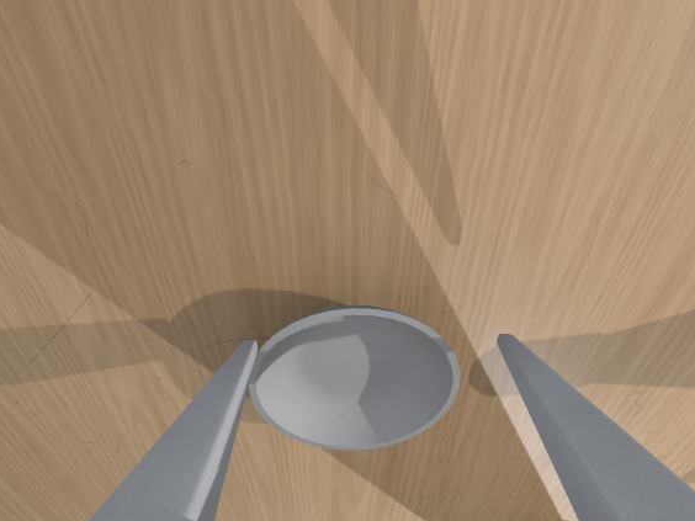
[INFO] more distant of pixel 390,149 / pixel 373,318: pixel 373,318
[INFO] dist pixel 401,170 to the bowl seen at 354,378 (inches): 3.9
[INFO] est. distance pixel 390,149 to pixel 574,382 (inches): 6.1
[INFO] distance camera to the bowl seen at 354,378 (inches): 6.2
